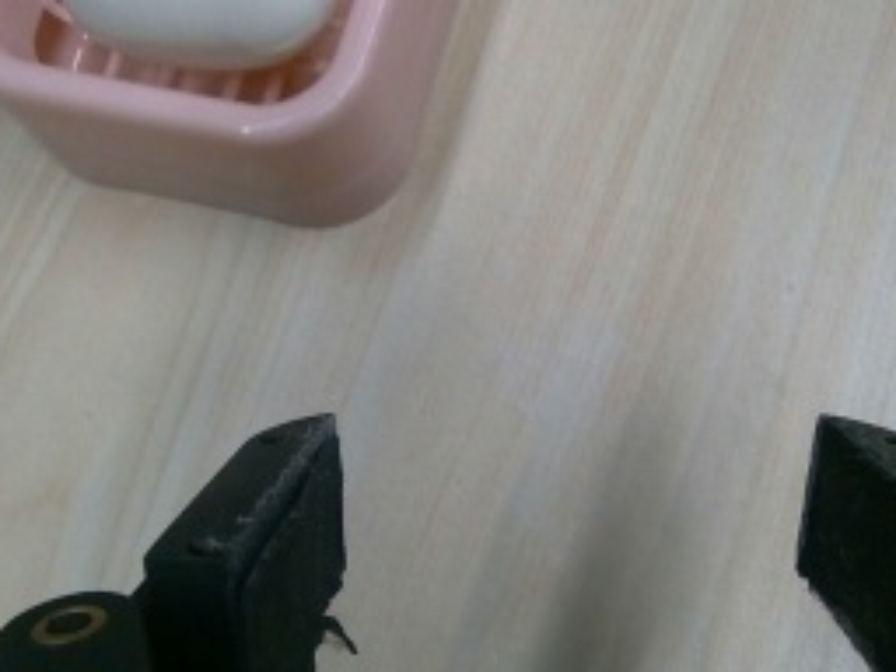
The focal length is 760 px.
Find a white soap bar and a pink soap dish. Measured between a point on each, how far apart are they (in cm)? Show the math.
White soap bar: pixel (183, 33), depth: about 13.1 cm
Pink soap dish: pixel (278, 145), depth: about 13.5 cm
Gap across the image: about 2.4 cm
Depth gap = 13.5 - 13.1 = 0.4 cm
Total distance = sqrt(gap across the image^2 + depth gap^2) = sqrt(2.4^2 + 0.4^2) = 2.4 cm
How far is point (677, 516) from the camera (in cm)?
15.0
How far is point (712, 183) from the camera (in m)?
0.162
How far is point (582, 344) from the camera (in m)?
0.157
